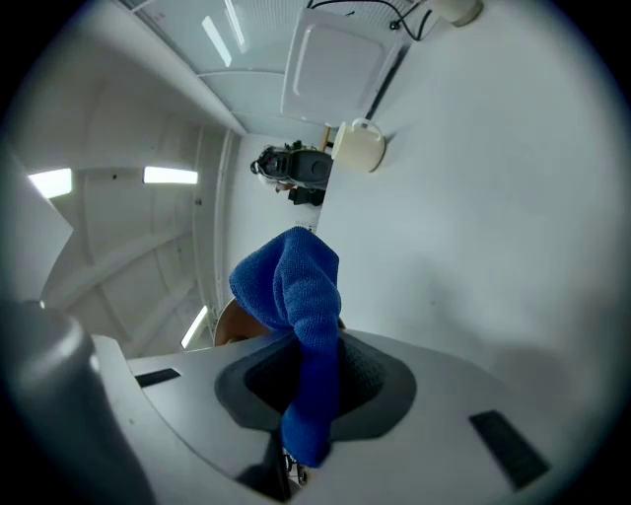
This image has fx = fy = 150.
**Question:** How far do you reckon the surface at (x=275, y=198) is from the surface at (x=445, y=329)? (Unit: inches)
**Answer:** The surface at (x=445, y=329) lies at a distance from the surface at (x=275, y=198) of about 147.2 in.

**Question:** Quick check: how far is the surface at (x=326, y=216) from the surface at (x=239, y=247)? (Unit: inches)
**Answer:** The vector from the surface at (x=326, y=216) to the surface at (x=239, y=247) has a length of 147.9 in.

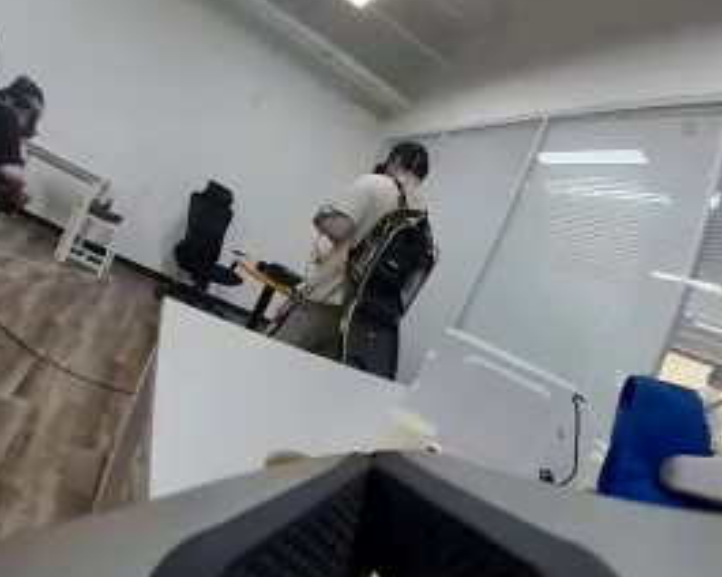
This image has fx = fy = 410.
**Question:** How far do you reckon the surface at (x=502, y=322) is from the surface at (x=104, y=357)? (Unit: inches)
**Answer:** The surface at (x=104, y=357) lies at a distance from the surface at (x=502, y=322) of about 81.2 in.

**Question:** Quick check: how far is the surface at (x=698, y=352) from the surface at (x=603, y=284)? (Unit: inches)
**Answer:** The vector from the surface at (x=698, y=352) to the surface at (x=603, y=284) has a length of 20.8 in.

